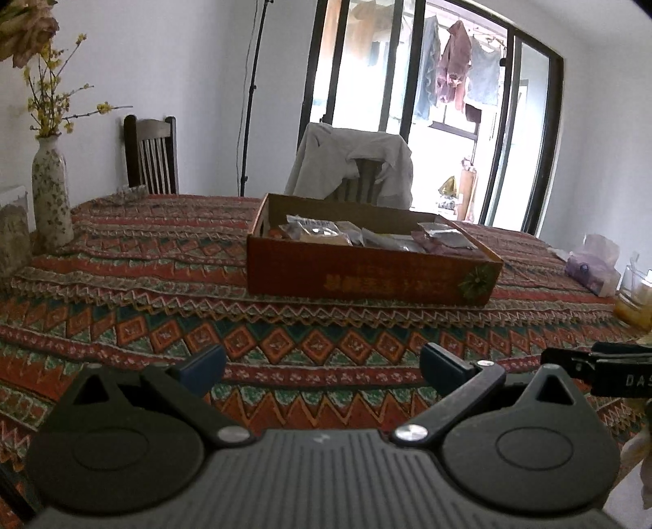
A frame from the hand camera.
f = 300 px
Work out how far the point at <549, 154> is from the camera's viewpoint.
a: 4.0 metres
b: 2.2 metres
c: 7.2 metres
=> b
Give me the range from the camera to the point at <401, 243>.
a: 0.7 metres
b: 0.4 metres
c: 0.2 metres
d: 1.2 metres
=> b
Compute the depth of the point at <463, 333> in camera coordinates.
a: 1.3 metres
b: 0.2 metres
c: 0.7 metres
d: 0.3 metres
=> d
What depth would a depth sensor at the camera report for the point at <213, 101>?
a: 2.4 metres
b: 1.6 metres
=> b
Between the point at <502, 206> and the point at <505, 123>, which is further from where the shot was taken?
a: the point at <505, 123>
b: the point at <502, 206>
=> b
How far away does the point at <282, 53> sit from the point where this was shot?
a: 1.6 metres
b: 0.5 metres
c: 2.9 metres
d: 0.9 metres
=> a
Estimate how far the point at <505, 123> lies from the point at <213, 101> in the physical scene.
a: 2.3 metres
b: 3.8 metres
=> a
